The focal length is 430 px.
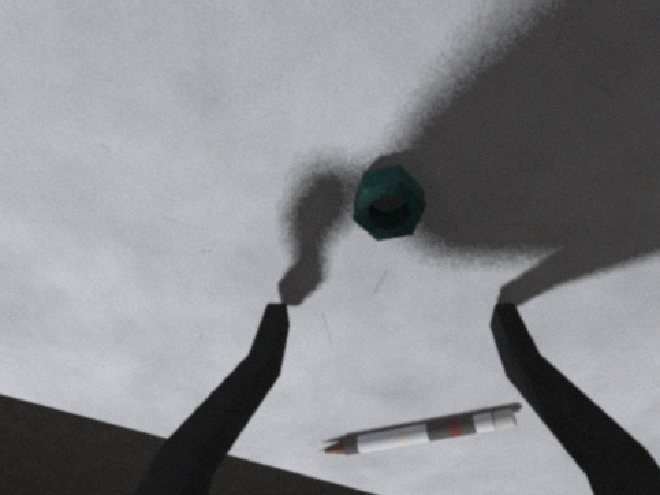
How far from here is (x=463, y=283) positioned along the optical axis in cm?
15.6

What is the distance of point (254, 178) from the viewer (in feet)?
0.443

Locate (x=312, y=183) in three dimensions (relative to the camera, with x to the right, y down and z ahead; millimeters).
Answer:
(-5, -20, 135)

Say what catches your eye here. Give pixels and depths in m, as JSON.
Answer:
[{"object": "pen", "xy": [424, 432], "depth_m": 0.211}, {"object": "nut", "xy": [390, 219], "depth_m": 0.135}]

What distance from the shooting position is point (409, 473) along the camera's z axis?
0.253 metres

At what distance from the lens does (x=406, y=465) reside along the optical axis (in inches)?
9.70

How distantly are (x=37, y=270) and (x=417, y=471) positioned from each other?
218mm

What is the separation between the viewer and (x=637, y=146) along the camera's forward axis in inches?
4.65

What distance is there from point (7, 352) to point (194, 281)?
10.4cm

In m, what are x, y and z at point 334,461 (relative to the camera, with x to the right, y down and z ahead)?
(0.003, 0.123, 0.248)

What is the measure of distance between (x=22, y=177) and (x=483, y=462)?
0.253 m

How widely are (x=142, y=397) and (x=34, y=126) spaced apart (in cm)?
13.9

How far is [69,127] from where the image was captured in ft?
0.425

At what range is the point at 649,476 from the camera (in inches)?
3.89

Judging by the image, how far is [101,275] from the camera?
6.55 inches
